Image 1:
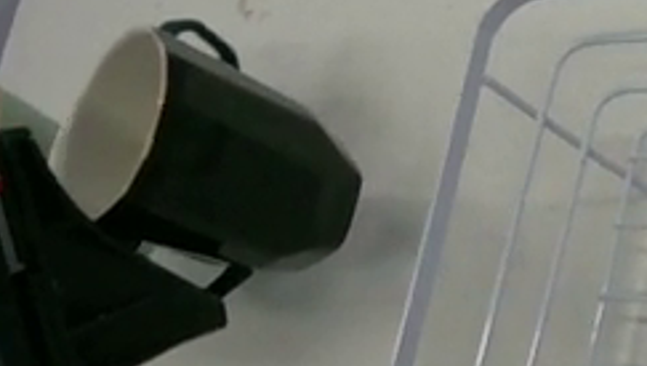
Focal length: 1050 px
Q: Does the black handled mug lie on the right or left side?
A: left
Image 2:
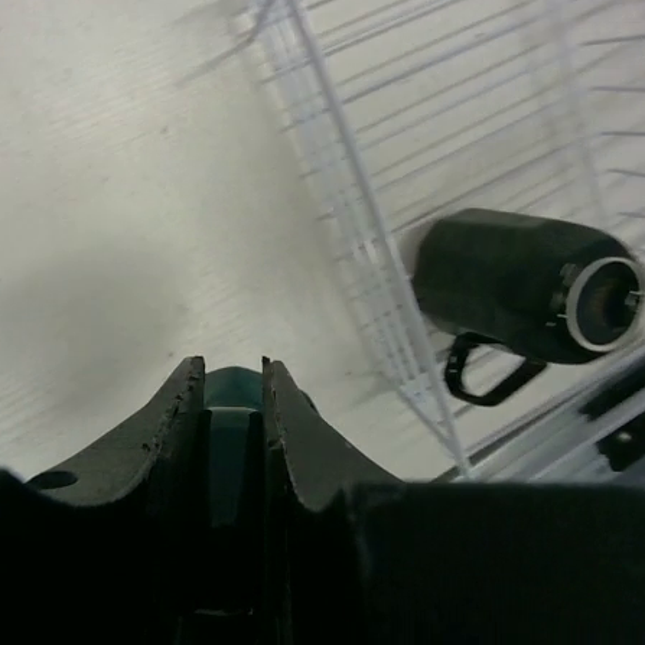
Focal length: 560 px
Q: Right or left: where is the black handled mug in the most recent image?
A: right
